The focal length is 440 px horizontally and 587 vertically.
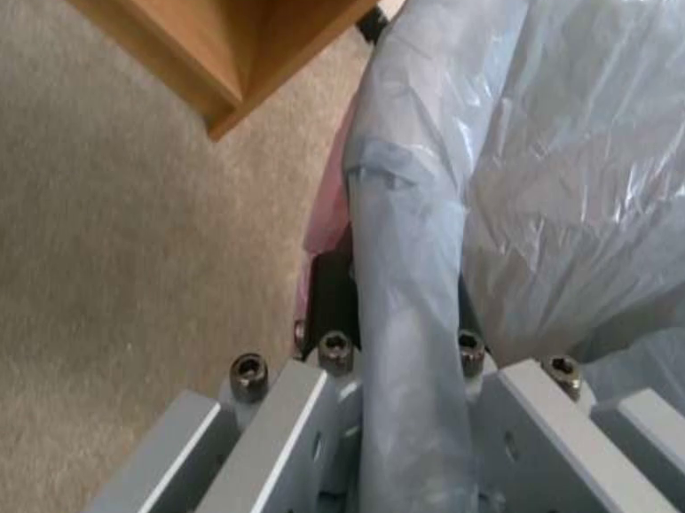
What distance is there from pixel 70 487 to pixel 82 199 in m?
0.178

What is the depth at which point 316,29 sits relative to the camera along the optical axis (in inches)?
15.09

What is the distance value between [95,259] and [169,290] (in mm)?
71

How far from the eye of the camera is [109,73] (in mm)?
408

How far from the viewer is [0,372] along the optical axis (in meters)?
0.312

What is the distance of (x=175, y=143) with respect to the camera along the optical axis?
45.2cm

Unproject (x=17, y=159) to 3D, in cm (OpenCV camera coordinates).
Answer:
(-26.4, -5.9, 34.1)

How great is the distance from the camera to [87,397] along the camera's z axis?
35.3cm

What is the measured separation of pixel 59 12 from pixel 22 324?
0.214 meters

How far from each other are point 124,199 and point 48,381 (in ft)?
0.441

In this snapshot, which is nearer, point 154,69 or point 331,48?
point 154,69

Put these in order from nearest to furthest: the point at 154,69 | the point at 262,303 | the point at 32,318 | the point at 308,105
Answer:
1. the point at 32,318
2. the point at 154,69
3. the point at 262,303
4. the point at 308,105

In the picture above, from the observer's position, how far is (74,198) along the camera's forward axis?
0.369 meters

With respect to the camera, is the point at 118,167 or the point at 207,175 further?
the point at 207,175

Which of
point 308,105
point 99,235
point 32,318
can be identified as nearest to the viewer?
point 32,318

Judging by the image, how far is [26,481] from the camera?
314 mm

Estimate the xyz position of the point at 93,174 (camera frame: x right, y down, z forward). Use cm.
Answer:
(-22.6, -5.6, 38.4)

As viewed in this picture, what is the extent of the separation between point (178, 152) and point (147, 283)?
0.368 ft

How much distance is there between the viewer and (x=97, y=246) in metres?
0.377

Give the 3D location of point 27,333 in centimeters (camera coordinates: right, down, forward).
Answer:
(-24.3, 4.5, 32.9)

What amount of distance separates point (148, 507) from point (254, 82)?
41.2 cm

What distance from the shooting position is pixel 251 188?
0.522 meters
